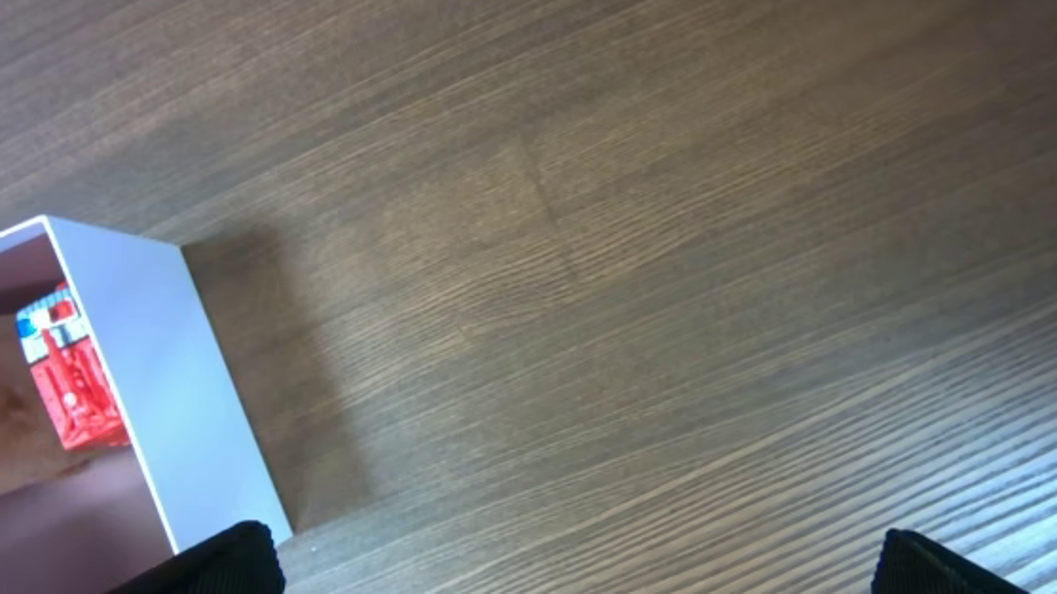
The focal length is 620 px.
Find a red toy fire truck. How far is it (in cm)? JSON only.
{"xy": [52, 323], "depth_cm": 29.9}
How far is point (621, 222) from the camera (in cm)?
36.0
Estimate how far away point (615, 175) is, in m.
0.361
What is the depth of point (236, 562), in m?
0.083
